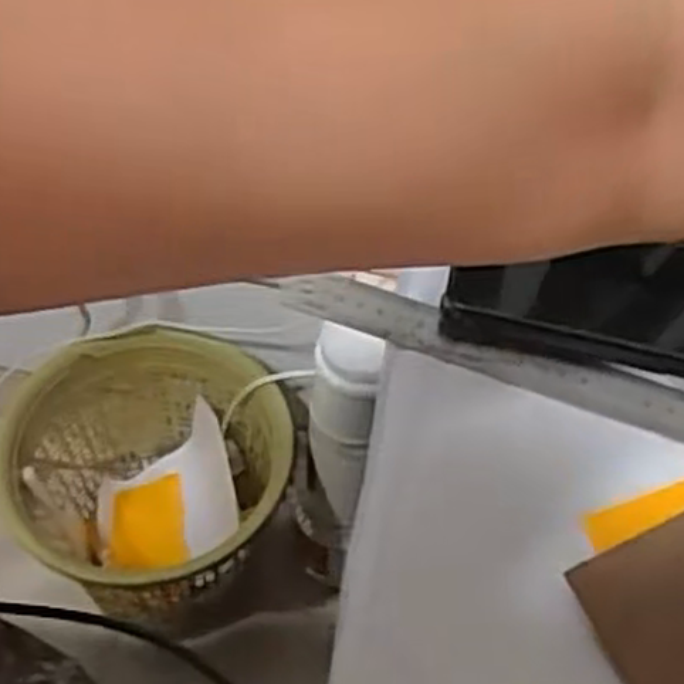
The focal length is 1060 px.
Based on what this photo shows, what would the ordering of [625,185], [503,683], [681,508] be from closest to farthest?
[625,185], [503,683], [681,508]

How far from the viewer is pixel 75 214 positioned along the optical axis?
0.689ft

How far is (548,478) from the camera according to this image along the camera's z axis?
17.86 inches

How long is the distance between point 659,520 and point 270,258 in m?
0.251

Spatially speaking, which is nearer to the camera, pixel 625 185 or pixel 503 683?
pixel 625 185

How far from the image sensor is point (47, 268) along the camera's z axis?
230mm

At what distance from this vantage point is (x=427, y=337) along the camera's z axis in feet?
1.630

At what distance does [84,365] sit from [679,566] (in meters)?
0.736

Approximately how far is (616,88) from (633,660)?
0.240 metres

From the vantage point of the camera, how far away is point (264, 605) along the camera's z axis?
1.179 metres

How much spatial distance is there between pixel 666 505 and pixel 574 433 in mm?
50

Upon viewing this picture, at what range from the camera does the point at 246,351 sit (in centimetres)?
104.2

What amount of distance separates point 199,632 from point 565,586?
32.43 inches

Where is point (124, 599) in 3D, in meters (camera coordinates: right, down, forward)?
(-0.210, 0.249, 1.035)

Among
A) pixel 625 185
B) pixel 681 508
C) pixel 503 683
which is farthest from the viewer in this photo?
pixel 681 508

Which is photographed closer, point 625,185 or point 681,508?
point 625,185

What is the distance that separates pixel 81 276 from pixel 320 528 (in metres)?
0.862

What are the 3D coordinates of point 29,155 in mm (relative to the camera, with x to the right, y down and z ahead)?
(-58, -35, 199)

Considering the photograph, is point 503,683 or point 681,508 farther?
point 681,508

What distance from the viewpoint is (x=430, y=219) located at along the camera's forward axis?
0.874 feet

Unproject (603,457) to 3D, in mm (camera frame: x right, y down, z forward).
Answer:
(115, 51, 462)

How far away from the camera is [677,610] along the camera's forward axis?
0.422 m

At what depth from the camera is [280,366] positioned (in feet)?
3.430
